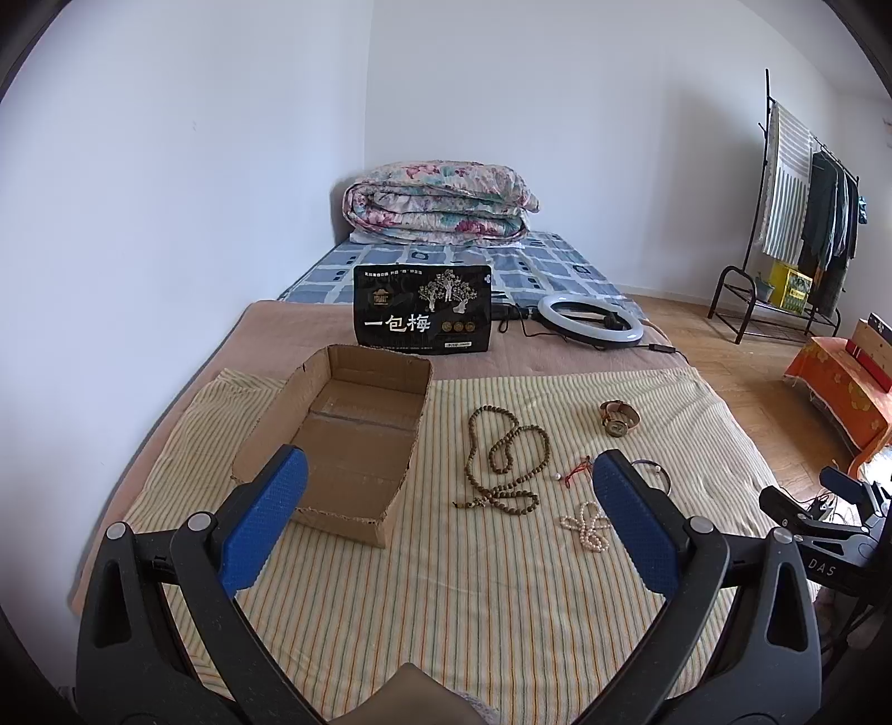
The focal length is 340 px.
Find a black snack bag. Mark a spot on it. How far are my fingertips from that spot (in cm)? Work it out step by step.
Where the fingertips would meet: at (447, 441), depth ≈ 13.1 cm
Black snack bag: at (423, 310), depth ≈ 58.4 cm
Forward = object depth - fingertip depth = 58.4 - 13.1 = 45.3 cm
Right of the fingertips ≈ -4.1 cm
Down from the fingertips ≈ -10.5 cm
Distance = √(forward² + right² + down²) = √(45.3² + (-4.1)² + (-10.5)²) = 46.7 cm
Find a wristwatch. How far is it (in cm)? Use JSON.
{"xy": [619, 419], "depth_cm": 46.5}
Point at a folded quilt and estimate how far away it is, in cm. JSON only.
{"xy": [440, 203], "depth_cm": 121.3}
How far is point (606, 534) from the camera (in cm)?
30.9
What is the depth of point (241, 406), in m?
0.44
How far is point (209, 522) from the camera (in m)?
0.06
